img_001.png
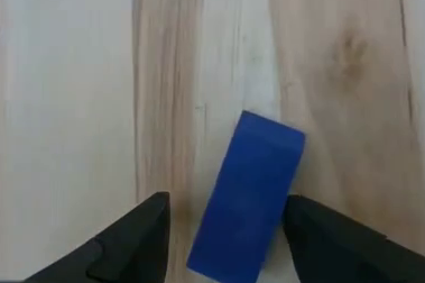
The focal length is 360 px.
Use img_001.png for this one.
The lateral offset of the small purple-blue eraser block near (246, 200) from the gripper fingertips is 2 mm right.
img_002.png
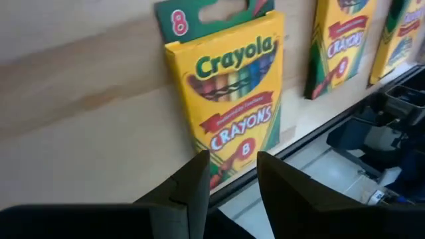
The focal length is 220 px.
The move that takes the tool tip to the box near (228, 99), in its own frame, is 2 mm left, 25 mm up and 22 mm forward.
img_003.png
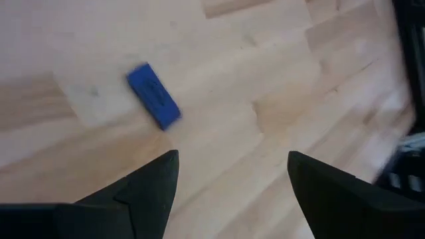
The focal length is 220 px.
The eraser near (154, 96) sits 83 mm from the gripper's fingertips.
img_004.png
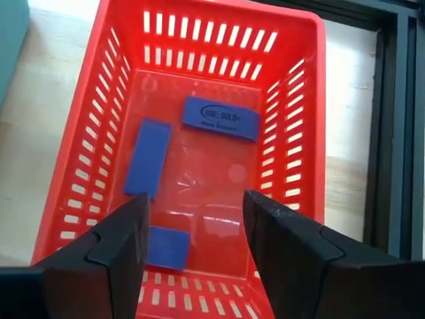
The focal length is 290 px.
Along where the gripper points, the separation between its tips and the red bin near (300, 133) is 47 mm.
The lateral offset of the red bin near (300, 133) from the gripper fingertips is 54 mm right.
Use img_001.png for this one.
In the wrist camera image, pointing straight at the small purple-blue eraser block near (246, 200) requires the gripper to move up.
